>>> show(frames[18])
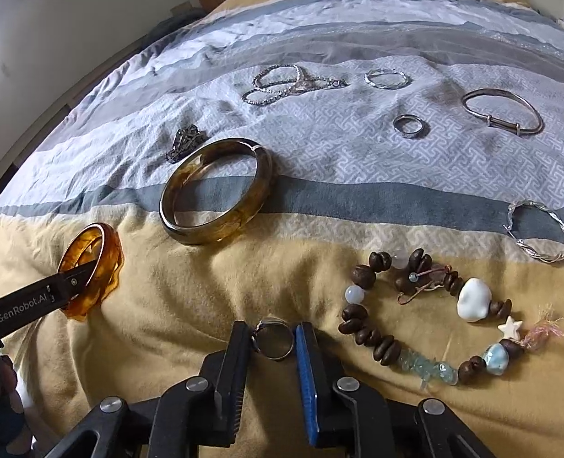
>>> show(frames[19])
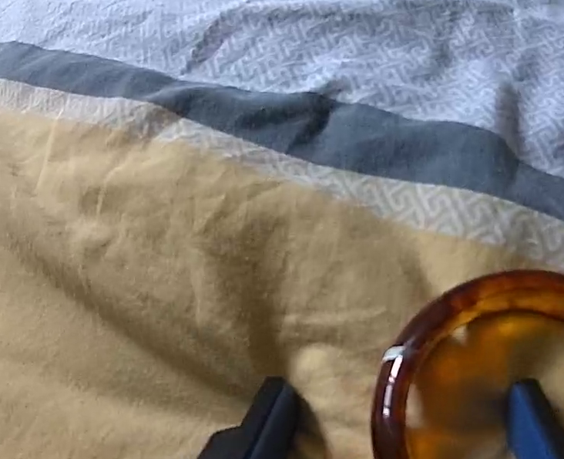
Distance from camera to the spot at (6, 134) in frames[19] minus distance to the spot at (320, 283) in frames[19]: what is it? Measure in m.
0.049 m.

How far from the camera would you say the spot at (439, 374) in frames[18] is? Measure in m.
0.077 m.

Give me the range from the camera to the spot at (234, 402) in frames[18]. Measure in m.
0.065 m.

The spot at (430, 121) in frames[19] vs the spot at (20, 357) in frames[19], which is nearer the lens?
The spot at (20, 357) in frames[19].

